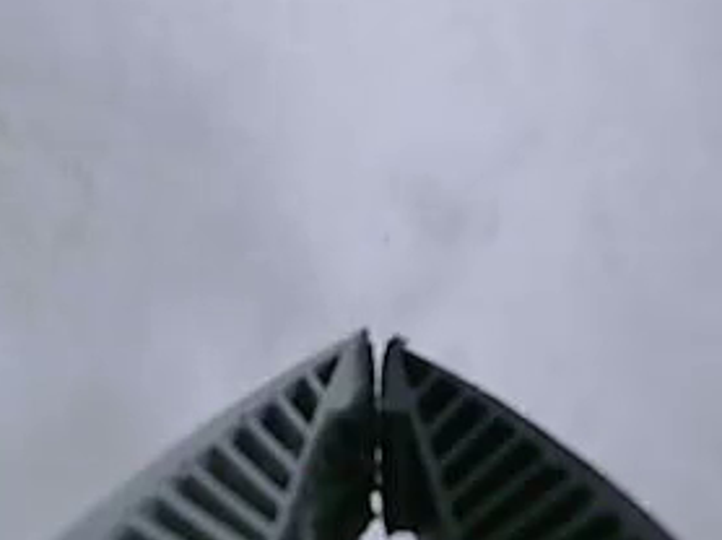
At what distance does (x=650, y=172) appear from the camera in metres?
0.156

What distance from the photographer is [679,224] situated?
0.156 metres

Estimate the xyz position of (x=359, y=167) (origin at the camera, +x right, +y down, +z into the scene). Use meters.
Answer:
(0.000, -0.014, 0.157)

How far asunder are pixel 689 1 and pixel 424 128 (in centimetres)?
4.0

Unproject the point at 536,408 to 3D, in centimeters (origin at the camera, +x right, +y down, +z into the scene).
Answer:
(2.3, 1.8, 15.7)

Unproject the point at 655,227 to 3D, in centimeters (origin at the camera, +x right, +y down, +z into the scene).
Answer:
(4.0, -0.6, 15.6)

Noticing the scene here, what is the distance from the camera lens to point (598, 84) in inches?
6.12

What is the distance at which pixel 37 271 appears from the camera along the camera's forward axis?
15.8cm

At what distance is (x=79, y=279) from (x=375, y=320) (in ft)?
0.129

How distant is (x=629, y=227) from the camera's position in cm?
15.6

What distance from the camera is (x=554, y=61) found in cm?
15.5

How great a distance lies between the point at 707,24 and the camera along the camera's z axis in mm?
155

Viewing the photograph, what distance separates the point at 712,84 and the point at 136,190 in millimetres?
79

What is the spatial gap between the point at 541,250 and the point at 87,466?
2.59 inches

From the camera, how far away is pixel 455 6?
0.156 m

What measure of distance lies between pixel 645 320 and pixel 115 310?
7.0 cm

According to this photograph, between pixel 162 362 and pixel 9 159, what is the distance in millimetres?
33

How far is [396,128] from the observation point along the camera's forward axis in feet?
0.513
